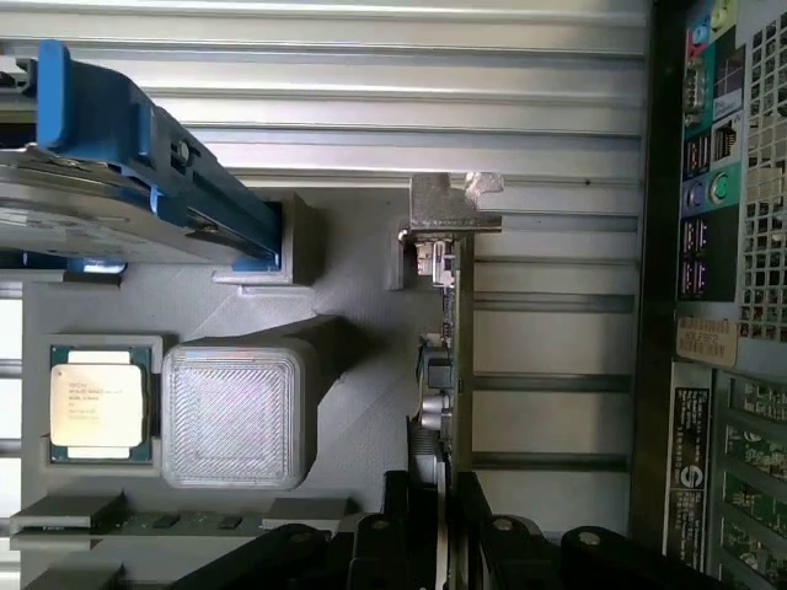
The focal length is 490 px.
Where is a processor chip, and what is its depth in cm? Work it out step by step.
Pixel: (96, 411)
Edge pixels: (51, 406), (143, 406)
Apparent span = 143 - 51 = 92 px
True span: about 4.2 cm
Distance from the camera = focal length * true span / apparent span = 490 * 4.2 / 92 = 22.4 cm
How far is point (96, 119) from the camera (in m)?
0.076
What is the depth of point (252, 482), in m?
0.091
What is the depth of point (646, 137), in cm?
22.1
